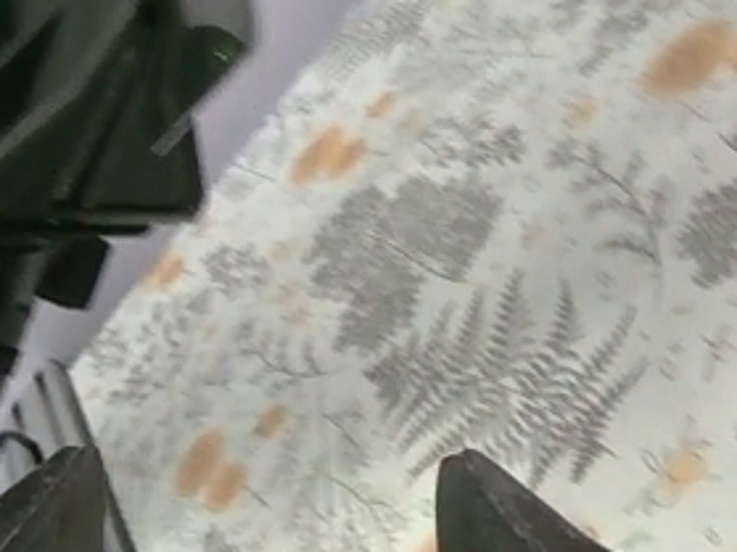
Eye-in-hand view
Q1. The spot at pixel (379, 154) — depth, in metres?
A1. 0.645

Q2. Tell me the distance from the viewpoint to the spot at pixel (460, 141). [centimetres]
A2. 58.7

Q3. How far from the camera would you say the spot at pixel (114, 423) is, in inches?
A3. 27.5

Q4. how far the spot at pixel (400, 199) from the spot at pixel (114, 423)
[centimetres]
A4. 24.0

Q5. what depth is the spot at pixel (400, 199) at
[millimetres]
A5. 596

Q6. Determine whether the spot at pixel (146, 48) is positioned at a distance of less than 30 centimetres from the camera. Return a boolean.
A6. True

